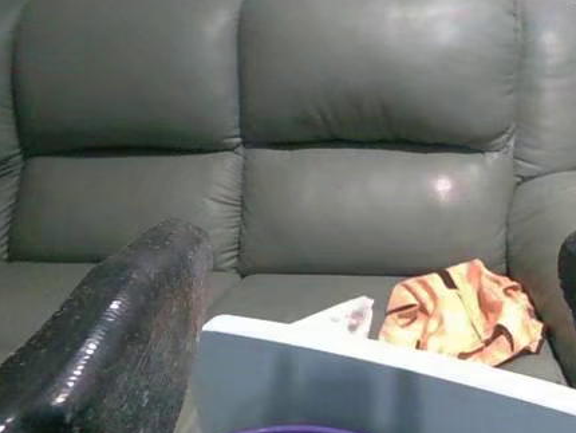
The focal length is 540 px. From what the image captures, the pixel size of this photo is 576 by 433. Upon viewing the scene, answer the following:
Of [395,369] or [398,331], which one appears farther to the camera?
[398,331]

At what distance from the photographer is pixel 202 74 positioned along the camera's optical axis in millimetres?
1040

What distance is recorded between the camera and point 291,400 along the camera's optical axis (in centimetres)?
46.8

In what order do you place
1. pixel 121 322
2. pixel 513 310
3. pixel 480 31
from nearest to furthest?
pixel 121 322 < pixel 513 310 < pixel 480 31

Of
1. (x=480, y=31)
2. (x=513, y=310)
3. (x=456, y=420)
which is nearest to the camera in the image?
(x=456, y=420)

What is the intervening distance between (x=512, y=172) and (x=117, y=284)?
0.975 meters

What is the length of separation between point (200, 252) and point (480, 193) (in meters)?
0.901

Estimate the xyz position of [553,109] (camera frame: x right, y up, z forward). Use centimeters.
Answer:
(47.9, 19.3, 93.4)

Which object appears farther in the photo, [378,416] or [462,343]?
[462,343]

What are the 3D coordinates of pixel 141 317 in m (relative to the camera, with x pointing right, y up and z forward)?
(-0.019, -0.013, 0.072)

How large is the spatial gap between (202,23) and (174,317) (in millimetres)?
1049

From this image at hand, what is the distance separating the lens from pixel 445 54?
35.96 inches

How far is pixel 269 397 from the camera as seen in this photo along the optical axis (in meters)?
0.477

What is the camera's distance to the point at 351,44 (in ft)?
3.102

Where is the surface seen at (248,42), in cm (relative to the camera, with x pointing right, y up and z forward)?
(-7.2, 32.6, 102.6)

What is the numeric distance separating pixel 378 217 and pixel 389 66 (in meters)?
0.264

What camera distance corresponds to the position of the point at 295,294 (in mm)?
907

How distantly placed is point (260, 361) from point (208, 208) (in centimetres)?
60.9

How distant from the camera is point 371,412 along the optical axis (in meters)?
0.435

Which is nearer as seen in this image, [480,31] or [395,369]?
[395,369]

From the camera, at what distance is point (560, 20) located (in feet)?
3.143

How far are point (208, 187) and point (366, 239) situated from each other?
326 millimetres

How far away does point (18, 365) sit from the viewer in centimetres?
6.3
